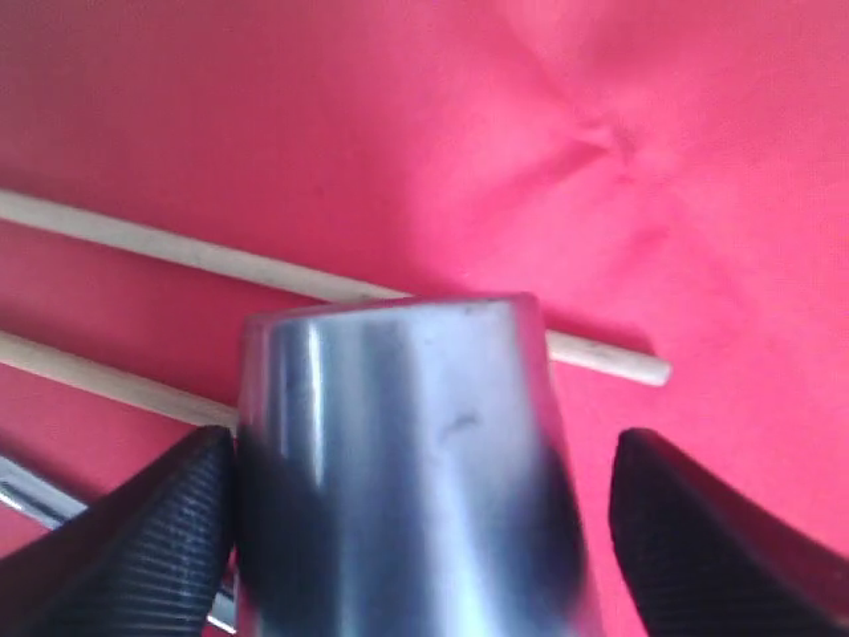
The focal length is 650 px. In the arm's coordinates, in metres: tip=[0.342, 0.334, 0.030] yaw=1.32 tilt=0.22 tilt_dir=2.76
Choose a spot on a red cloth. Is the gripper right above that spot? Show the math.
Red cloth: pixel (626, 159)
Going straight down, the gripper lands at: (430, 475)
Offset right in the image ≈ 0.051 m
Offset up in the image ≈ 0.062 m
Image right, in the arm's axes = (cos(yaw), sin(yaw)) = (cos(1.32), sin(1.32)) = (0.248, 0.969)
Image up, in the arm's axes = (-sin(yaw), cos(yaw)) = (-0.969, 0.248)
Move = offset right × image right + offset up × image up = 0.051 × (0.248, 0.969) + 0.062 × (-0.969, 0.248) = (-0.047, 0.065) m
Target = tip + move = (0.342, 0.334) + (-0.047, 0.065) = (0.295, 0.399) m
Length of the move = √((-0.047)² + 0.065²) = 0.080 m
Lined up (within 0.02 m)? 0.080 ≥ 0.02, so no
